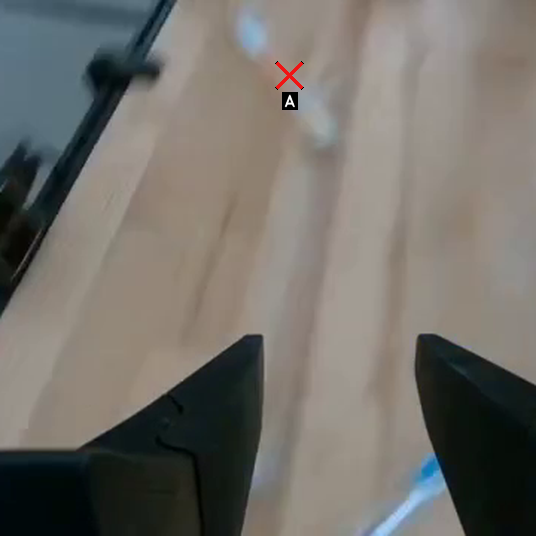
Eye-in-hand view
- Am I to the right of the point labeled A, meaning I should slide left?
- yes
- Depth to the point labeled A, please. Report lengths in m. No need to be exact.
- It's 0.40 m away.
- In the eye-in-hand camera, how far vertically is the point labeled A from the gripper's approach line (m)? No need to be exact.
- That's 0.07 m up, gripper frame.
